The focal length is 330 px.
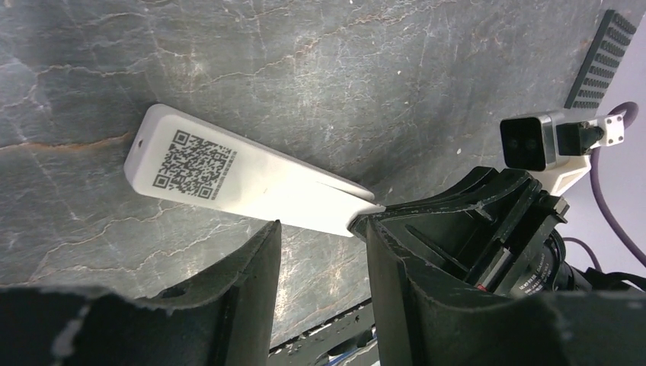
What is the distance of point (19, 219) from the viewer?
0.125 meters

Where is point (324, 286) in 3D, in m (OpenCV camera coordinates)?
(-0.003, 0.086, 0.274)

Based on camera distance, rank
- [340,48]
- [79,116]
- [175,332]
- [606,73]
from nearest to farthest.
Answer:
[175,332]
[79,116]
[340,48]
[606,73]

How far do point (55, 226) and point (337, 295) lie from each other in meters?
0.215

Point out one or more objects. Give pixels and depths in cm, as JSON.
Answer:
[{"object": "qr-code label", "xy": [194, 163], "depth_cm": 13.7}]

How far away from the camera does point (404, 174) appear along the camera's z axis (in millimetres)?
280

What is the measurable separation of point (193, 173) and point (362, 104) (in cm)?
11.9

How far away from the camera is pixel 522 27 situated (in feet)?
0.999

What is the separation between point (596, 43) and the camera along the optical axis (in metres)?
0.433

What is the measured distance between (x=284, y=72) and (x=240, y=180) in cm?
6.1

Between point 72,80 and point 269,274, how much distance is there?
0.328 feet

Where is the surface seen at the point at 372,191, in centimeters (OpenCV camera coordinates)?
(3.5, 0.6, 26.1)

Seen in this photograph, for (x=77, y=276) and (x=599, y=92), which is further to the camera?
(x=599, y=92)

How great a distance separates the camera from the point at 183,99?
0.144 metres

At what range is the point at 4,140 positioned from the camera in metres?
0.113

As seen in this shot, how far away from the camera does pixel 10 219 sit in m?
0.123

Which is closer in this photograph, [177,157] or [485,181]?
[177,157]

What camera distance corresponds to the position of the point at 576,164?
0.768 ft
